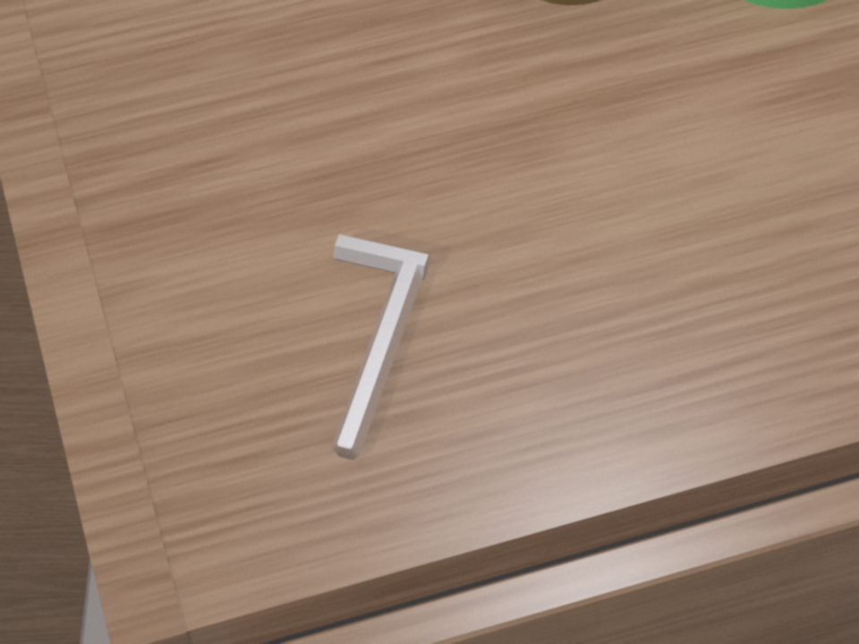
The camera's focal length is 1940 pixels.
how far away is the hex key @ (382,335) from the camera in this shot
Answer:
471 mm
Is point (696,576) more distant from the camera than 700 mm?
Answer:
Nope
Compute the norm of the vector from point (754,456) to the hex key @ (382,335).
Answer:
94 mm
Camera-to-point (784,259) range?
Answer:
490 mm
distance from camera to point (429,125)?
Answer:
516 mm
Nearer to camera: point (32,4), or point (526,482)?
Answer:
Point (526,482)
